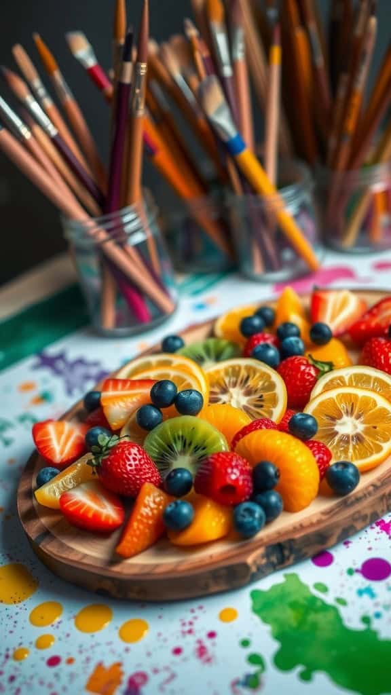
### What's the grasp width for the kiwi slice at 183,443 in mm?
approx. 41 mm

### How long would the mandarin orange segment at 287,464 be if I held it up to a ruler in mm?
approx. 43 mm

### I'm about to grab the mandarin orange segment at 287,464. How wide is it in mm?
approx. 25 mm

### Measured side to side, is the jar filled with brushes at 123,269 larger than 100 mm? Reply YES or NO.
NO

### What distance separates the mandarin orange segment at 287,464 from the camera in mm?
approx. 524 mm

### how far away is the kiwi slice at 183,443 from the camera in this shot
(in mm)
approx. 554 mm

